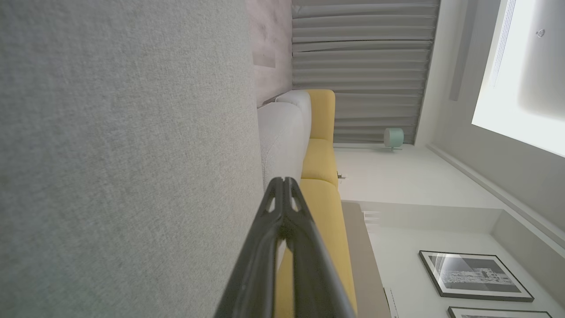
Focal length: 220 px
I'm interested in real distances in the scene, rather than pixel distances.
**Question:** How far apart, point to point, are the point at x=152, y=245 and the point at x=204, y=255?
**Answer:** approx. 7.2 cm

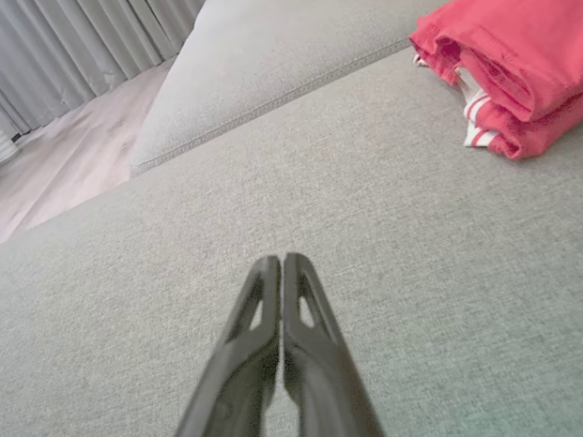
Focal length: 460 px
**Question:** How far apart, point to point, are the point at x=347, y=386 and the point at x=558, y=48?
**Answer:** approx. 21.6 cm

